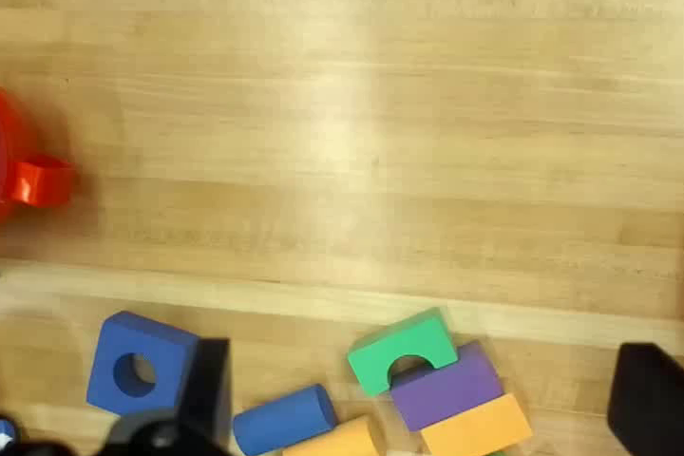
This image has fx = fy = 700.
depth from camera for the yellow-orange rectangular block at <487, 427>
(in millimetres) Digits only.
520

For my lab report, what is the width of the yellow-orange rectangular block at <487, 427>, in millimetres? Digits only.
35

